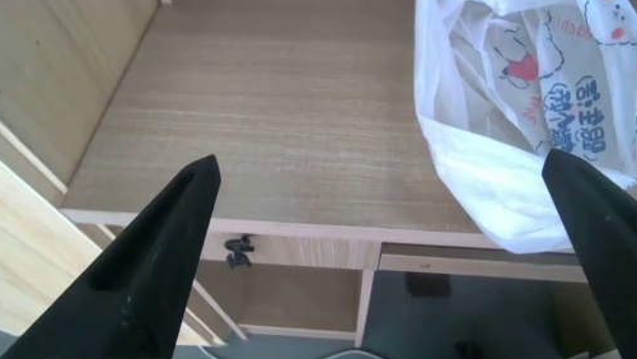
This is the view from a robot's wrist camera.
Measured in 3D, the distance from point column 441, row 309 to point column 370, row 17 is 30.6in.
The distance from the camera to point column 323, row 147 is 17.7in.
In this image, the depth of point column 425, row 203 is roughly 16.1in.
